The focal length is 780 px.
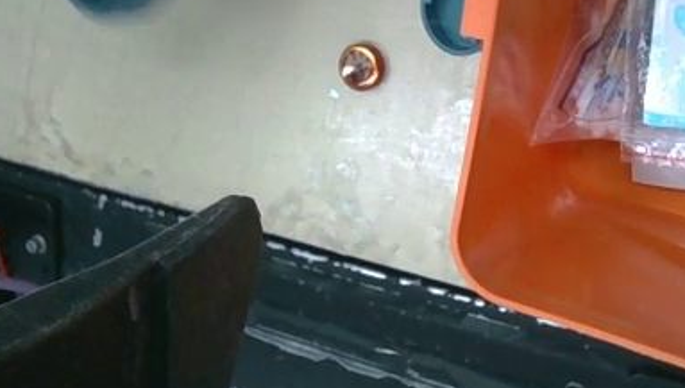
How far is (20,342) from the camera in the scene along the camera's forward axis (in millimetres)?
88

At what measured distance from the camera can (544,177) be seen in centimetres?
34.4

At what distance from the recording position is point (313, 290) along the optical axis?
0.496m

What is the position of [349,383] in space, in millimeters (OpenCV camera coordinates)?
(7, 115, 494)

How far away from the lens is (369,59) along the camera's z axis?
0.424 meters

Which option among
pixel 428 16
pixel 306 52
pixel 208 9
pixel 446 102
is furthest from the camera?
pixel 208 9

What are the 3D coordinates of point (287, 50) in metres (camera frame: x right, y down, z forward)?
(-0.031, -0.083, 0.459)

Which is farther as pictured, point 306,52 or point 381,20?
point 306,52

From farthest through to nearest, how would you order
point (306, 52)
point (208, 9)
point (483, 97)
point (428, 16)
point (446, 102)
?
1. point (208, 9)
2. point (306, 52)
3. point (446, 102)
4. point (428, 16)
5. point (483, 97)

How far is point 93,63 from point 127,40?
37 mm

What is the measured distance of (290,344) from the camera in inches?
20.20

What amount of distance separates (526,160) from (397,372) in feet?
0.664

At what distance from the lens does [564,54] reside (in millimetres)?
309

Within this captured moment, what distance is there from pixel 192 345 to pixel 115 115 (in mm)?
450

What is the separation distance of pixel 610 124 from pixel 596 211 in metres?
0.055

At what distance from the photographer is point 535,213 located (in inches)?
13.07

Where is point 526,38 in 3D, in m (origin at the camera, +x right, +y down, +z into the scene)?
(0.068, -0.057, 0.277)

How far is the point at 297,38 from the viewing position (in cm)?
45.3

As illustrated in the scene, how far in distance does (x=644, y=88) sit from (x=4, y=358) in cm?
26.4

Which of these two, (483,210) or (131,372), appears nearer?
(131,372)

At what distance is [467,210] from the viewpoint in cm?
28.4

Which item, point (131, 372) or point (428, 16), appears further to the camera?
point (428, 16)

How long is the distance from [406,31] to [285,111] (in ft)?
0.318
